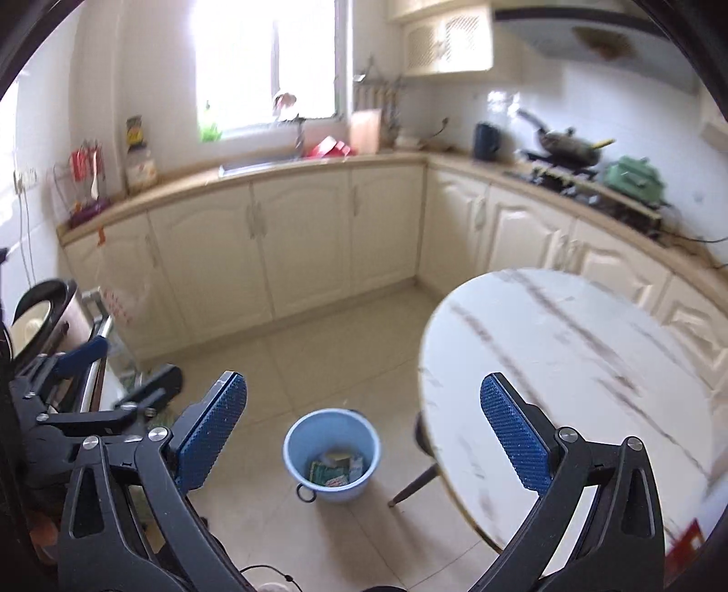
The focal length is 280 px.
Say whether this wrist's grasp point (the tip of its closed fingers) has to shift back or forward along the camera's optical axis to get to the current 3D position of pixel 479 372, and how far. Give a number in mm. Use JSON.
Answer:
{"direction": "forward", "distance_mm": 146}

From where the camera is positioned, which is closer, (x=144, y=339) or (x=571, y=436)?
(x=571, y=436)

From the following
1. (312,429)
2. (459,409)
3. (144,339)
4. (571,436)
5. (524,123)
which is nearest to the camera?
(571,436)

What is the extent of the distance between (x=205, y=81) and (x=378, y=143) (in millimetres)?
1034

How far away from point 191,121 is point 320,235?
956 mm

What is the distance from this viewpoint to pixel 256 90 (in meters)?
1.216

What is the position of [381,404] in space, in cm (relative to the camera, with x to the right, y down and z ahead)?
(8.0, 42.5, 101.5)

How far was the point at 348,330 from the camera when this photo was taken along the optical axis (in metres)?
1.370

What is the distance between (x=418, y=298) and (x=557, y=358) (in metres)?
1.327

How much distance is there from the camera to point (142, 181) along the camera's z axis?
95.4cm

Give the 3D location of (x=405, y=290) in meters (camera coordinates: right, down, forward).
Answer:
(0.266, -0.017, 1.652)

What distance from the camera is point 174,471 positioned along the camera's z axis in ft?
0.195

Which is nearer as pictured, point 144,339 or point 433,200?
point 144,339

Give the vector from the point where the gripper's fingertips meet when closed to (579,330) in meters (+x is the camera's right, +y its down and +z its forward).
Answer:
(0.323, 0.019, 0.191)

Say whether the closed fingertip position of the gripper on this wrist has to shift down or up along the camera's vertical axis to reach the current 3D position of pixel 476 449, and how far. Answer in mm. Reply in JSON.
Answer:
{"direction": "down", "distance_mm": 99}

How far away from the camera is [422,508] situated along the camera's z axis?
2.164ft

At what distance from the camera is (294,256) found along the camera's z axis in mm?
1186

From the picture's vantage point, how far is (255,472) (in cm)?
74.8

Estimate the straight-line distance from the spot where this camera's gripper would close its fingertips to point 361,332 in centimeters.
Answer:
124.4

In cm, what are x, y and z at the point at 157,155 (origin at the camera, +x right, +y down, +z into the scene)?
(-104.6, -70.5, 103.6)

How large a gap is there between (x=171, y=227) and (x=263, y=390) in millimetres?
735

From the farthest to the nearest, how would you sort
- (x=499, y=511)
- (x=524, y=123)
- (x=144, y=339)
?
(x=524, y=123) → (x=144, y=339) → (x=499, y=511)

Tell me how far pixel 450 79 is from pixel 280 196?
1.345 meters

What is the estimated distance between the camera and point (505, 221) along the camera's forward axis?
986 mm

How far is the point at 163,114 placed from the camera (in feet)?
3.111

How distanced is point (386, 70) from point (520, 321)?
6.043ft

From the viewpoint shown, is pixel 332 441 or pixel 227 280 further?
pixel 227 280
